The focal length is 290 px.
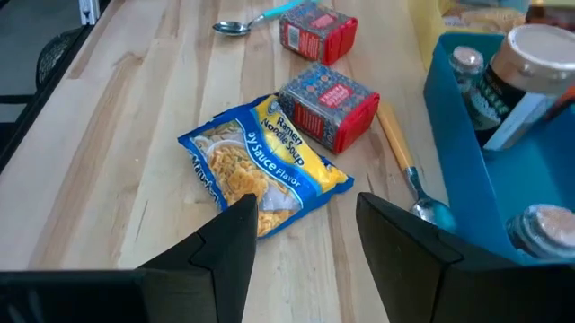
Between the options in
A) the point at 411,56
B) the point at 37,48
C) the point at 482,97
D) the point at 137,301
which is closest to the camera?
the point at 137,301

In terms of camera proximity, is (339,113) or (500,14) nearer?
(339,113)

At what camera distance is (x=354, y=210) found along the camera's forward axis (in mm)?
266

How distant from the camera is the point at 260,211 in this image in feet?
0.769

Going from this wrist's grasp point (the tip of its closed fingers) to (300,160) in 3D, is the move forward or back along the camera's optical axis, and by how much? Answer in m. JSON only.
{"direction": "forward", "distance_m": 0.141}

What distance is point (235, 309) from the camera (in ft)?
0.252

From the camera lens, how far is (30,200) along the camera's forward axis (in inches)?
10.68

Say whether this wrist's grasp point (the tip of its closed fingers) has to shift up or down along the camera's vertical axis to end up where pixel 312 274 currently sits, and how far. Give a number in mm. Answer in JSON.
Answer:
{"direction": "down", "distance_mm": 72}

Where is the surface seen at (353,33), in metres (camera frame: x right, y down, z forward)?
(0.090, -0.168, 0.384)

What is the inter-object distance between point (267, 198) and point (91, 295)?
0.667 ft

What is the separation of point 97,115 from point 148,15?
0.221 m

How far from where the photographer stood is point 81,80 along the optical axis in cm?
37.1

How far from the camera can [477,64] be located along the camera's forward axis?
298 mm

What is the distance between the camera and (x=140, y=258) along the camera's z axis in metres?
0.240

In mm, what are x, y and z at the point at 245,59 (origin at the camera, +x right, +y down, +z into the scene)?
(-54, -137, 396)

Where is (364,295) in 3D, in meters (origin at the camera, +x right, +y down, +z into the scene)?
(0.061, 0.104, 0.224)

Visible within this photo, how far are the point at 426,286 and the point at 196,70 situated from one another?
37.9cm

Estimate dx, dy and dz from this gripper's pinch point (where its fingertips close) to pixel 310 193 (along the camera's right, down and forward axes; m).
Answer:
(0.010, 0.009, 0.134)

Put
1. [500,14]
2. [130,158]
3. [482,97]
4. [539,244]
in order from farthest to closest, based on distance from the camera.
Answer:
[500,14], [130,158], [482,97], [539,244]

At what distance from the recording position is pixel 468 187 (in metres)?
0.234

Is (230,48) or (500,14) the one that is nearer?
(500,14)

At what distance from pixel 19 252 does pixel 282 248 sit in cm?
22.1

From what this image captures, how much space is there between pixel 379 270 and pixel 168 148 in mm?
270

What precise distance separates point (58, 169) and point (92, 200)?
0.059 m

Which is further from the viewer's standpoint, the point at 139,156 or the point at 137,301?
the point at 139,156

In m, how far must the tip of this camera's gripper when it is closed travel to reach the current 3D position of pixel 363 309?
0.152

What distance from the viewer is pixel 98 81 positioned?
370 millimetres
